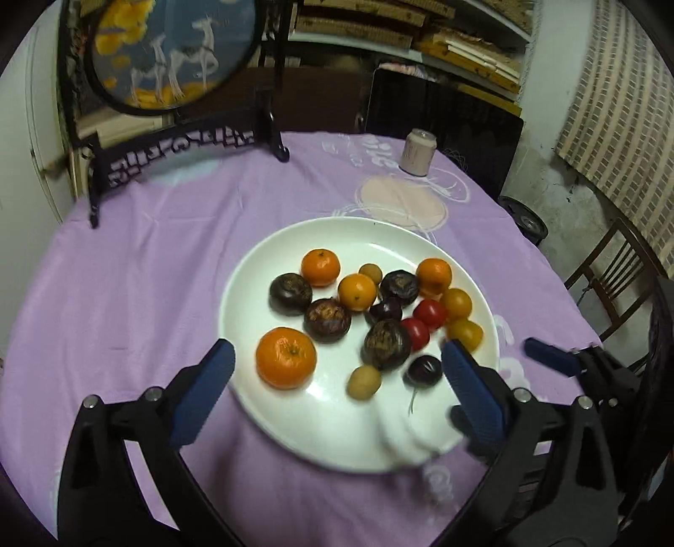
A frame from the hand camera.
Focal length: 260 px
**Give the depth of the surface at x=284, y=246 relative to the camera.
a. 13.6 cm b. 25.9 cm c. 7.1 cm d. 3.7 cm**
b.

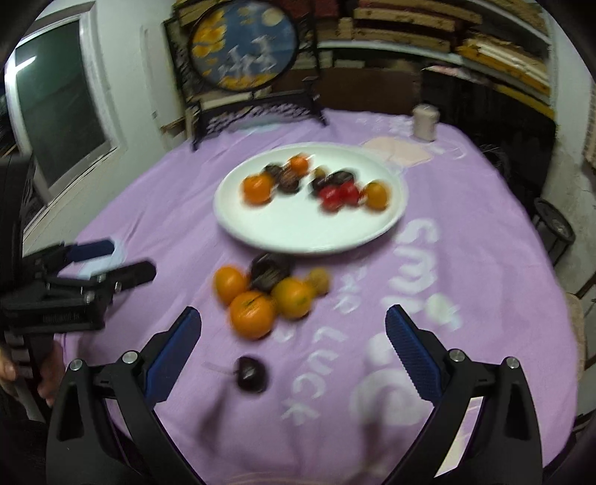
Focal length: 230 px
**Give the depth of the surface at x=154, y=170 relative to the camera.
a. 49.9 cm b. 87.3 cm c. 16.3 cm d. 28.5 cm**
a.

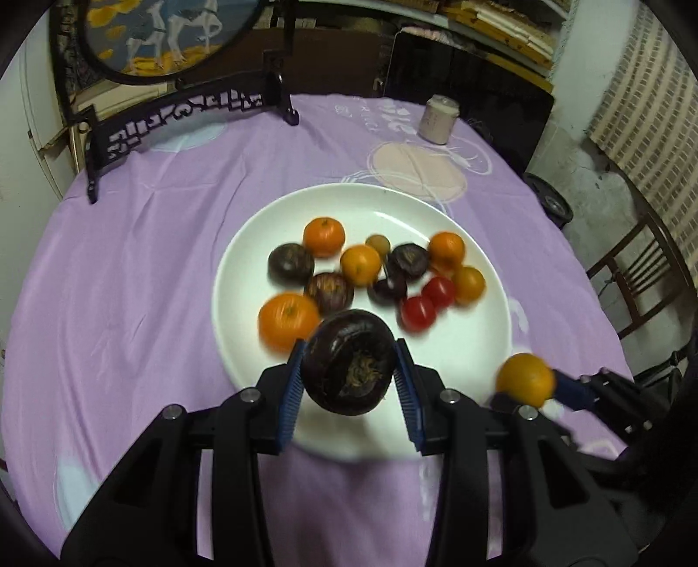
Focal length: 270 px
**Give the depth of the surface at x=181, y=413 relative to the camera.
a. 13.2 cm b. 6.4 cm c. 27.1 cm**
b.

